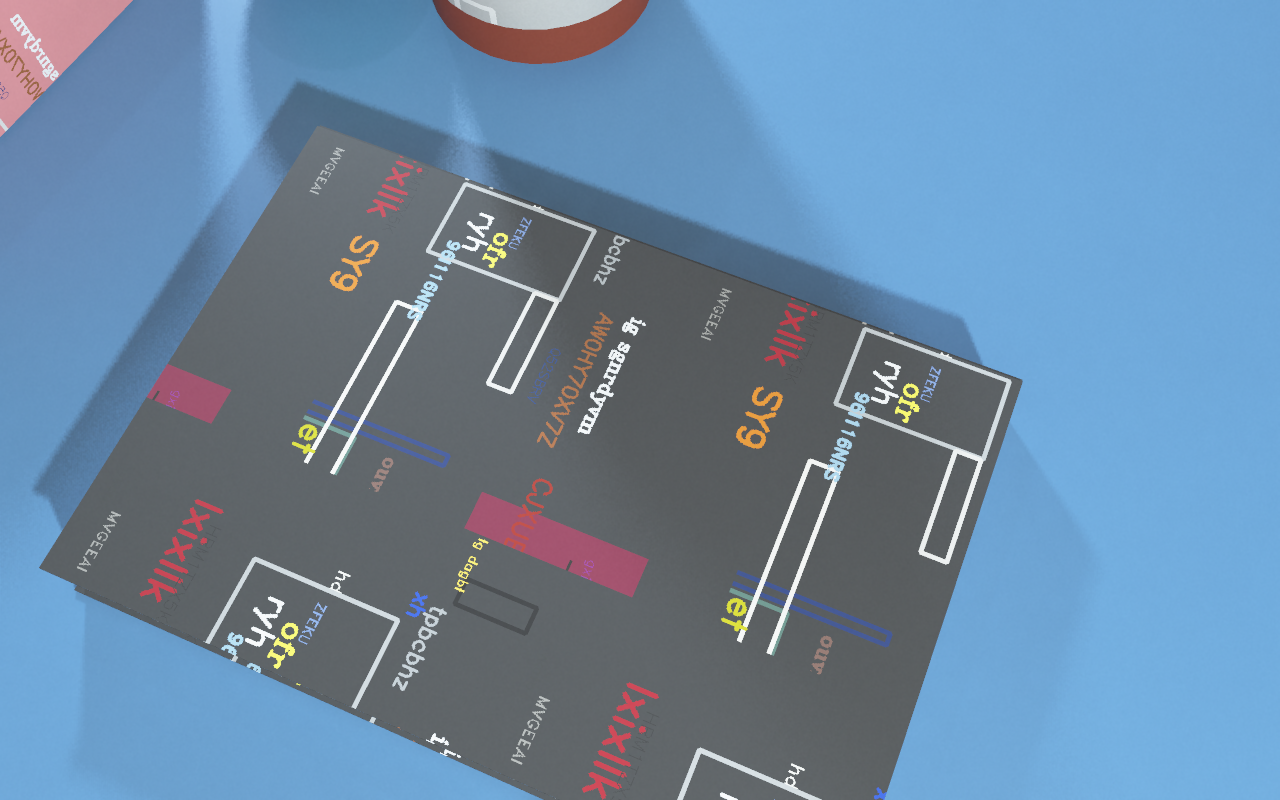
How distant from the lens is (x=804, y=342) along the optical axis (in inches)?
12.09

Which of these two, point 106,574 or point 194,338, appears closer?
point 106,574

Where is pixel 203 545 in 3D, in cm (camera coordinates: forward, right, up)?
(28.8, -10.0, -3.3)

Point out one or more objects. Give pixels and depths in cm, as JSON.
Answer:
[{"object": "book", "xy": [547, 494], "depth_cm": 29.2}]

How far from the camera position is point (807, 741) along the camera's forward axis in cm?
26.9

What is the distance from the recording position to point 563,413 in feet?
0.984

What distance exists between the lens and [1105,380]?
1.064ft

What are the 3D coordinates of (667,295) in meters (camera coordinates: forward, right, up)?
(0.312, 0.007, 0.026)

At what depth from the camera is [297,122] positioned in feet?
1.176

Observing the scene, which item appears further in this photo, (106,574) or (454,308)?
(454,308)

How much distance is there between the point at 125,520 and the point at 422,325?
82 mm

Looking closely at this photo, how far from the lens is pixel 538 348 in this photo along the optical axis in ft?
1.007

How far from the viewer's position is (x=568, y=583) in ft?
0.930

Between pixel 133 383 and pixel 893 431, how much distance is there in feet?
0.635

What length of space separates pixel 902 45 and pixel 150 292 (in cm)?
22.3

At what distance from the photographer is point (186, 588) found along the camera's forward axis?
28.4 cm

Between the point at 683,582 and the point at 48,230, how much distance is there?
0.663 feet

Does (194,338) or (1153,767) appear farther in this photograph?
(194,338)
